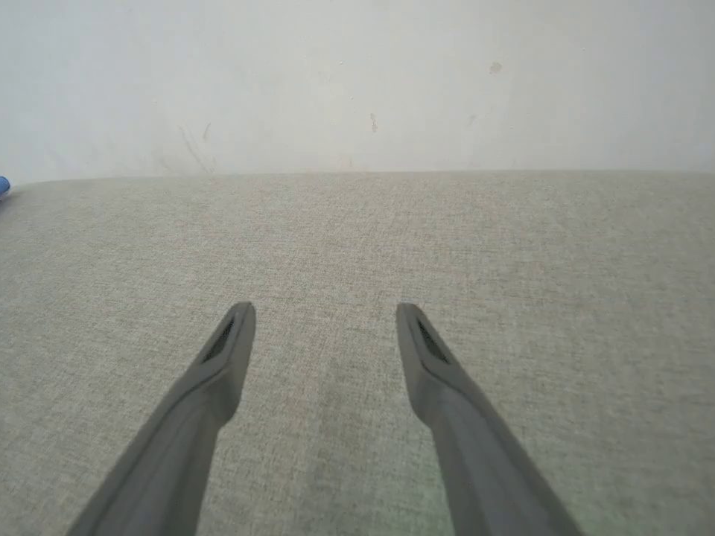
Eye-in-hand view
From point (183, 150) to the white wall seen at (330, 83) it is 24.5 centimeters.
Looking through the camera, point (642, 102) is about 35.5 centimeters away.
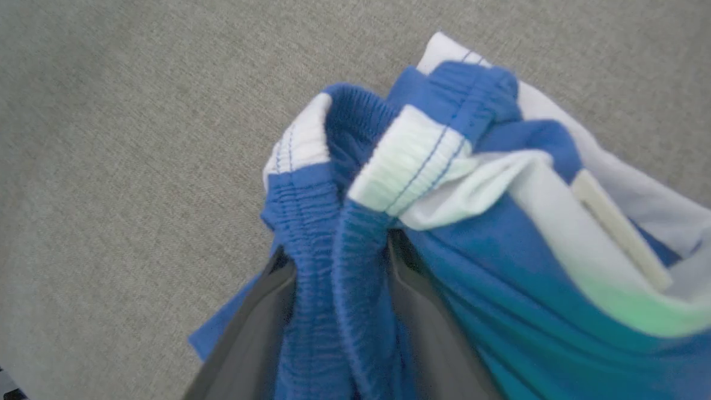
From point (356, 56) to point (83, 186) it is 13.6 centimeters.
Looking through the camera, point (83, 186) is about 12.8 centimeters away.
